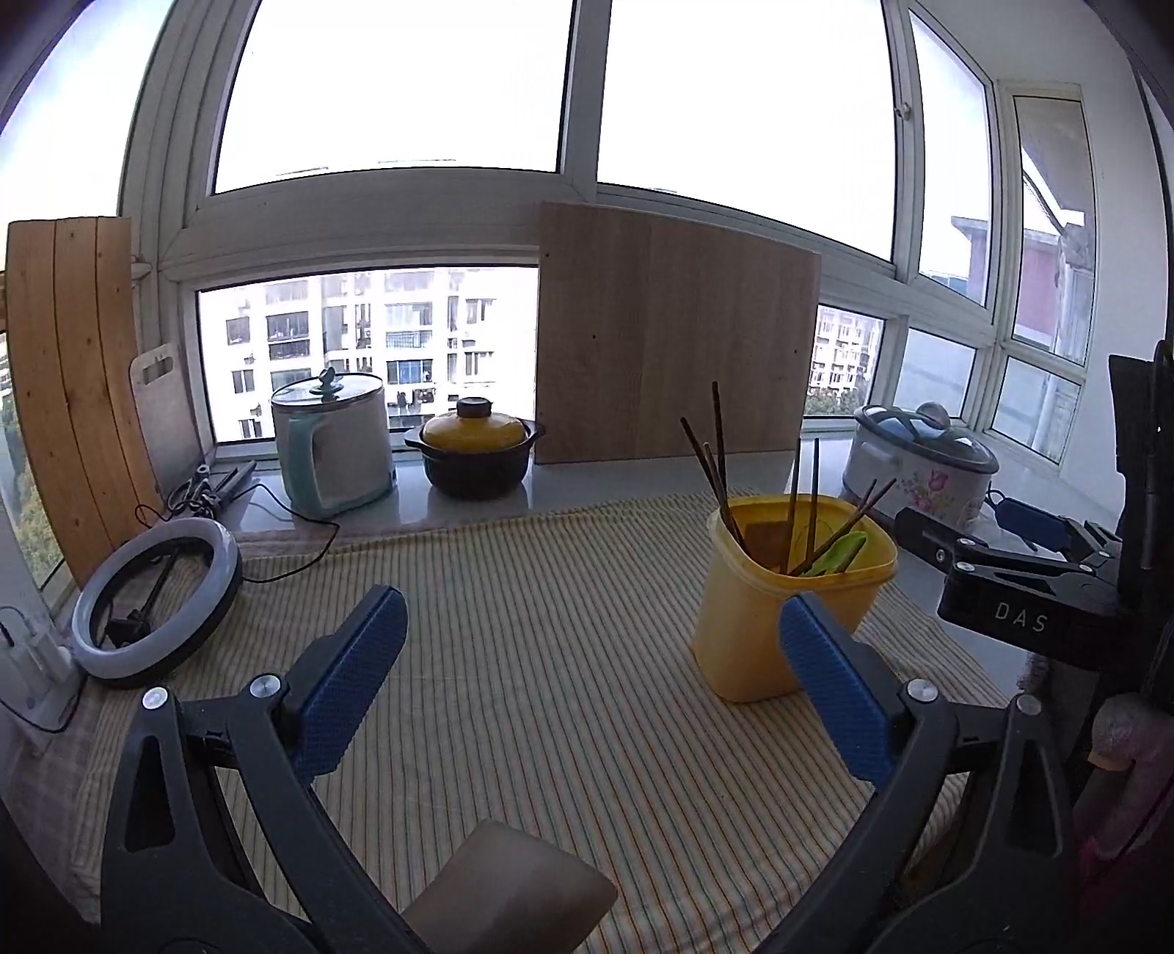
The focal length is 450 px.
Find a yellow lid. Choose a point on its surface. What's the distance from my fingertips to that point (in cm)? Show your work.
Where the fingertips would meet: at (587, 580), depth ≈ 13.1 cm
Yellow lid: at (475, 428), depth ≈ 59.6 cm
Ahead = object depth - fingertip depth = 59.6 - 13.1 = 46.5 cm
Right of the fingertips ≈ -15.2 cm
Down from the fingertips ≈ -8.0 cm
Straight-line distance = √(ahead² + right² + down²) = √(46.5² + (-15.2)² + (-8.0)²) = 49.6 cm
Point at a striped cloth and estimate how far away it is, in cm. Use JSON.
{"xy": [544, 700], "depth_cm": 32.3}
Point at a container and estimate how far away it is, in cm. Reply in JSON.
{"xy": [735, 634], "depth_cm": 30.0}
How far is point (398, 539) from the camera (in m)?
0.492
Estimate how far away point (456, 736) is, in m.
0.280
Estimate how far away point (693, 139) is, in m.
0.691
